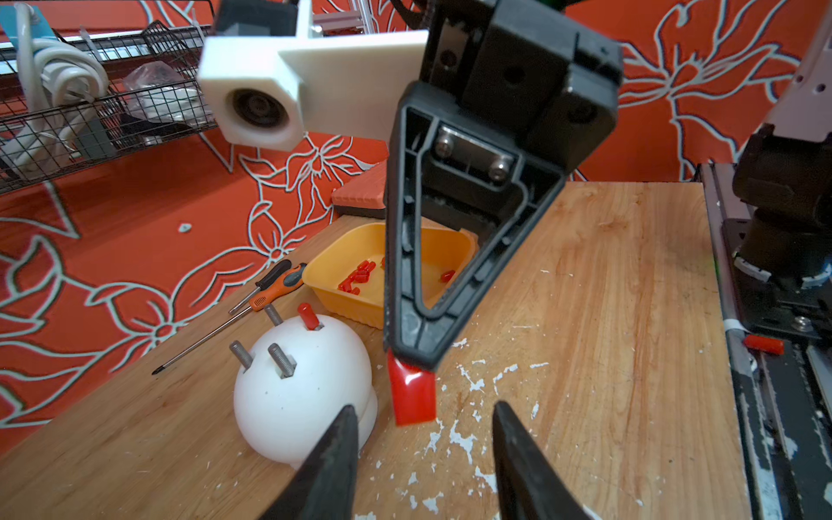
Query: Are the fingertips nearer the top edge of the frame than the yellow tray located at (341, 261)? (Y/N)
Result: N.
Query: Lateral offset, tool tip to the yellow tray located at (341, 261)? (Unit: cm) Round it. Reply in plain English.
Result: The sideways correction needed to align the end effector with the yellow tray located at (341, 261) is 14 centimetres to the left.
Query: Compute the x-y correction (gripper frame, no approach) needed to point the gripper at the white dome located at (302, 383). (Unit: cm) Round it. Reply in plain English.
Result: The alignment correction needed for the white dome located at (302, 383) in the tool frame is 9 centimetres to the left and 10 centimetres down.
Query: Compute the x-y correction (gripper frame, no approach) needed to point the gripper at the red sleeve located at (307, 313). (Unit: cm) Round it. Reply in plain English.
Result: In the gripper frame, pointing the fingers straight at the red sleeve located at (307, 313) calls for a shift of 10 centimetres to the left and 7 centimetres down.
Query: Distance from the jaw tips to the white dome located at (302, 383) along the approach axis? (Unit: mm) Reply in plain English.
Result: Along where the gripper points, the separation between its tips and the white dome located at (302, 383) is 95 millimetres.
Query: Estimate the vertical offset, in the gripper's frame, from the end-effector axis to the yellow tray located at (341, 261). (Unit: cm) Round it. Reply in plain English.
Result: The up/down move of the end effector in its own frame that lines it up with the yellow tray located at (341, 261) is 15 centimetres down.
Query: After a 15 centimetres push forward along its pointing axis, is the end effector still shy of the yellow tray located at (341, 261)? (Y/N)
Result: Y
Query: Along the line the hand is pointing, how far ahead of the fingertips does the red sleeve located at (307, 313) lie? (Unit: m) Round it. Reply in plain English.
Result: The axial distance from the jaws to the red sleeve located at (307, 313) is 0.14 metres.
